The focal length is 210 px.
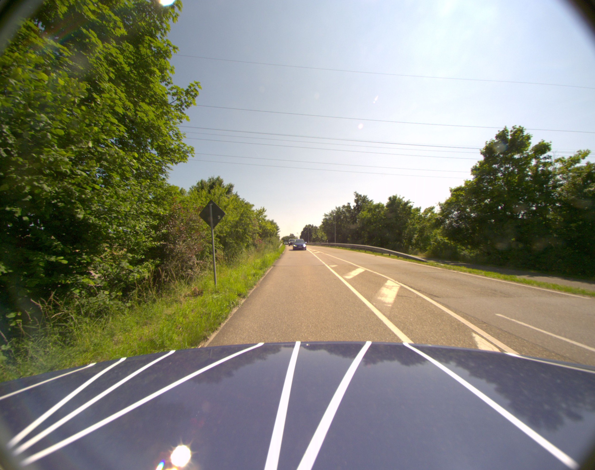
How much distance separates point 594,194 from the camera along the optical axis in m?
9.00

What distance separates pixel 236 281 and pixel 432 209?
1046 inches

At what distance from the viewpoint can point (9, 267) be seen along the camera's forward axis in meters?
2.73

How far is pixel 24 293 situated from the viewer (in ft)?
9.52

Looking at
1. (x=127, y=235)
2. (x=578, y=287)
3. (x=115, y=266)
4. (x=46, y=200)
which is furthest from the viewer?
(x=578, y=287)

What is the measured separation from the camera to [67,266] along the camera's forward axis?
3.48 m

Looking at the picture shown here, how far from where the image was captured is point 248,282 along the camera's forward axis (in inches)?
289

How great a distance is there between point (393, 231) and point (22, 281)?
28901mm

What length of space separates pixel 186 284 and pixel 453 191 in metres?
19.3

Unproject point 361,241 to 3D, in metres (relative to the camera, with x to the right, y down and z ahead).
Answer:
(11.50, 0.67, 38.21)

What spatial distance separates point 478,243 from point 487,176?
226 inches

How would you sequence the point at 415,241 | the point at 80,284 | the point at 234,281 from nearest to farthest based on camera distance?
the point at 80,284
the point at 234,281
the point at 415,241

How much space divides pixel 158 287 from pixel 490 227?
20.1 meters

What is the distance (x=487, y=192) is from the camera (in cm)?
1421

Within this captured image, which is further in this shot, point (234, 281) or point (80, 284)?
point (234, 281)

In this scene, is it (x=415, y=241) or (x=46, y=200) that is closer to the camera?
(x=46, y=200)

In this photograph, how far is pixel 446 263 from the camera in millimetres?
15756

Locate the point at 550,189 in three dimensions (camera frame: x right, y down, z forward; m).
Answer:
(14.36, -2.71, 11.92)

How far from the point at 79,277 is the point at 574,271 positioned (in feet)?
63.7

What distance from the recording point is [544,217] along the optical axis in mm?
12644

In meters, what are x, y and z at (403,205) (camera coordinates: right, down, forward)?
(13.31, -4.00, 26.46)

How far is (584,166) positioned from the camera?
11.2 metres

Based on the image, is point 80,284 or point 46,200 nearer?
point 46,200
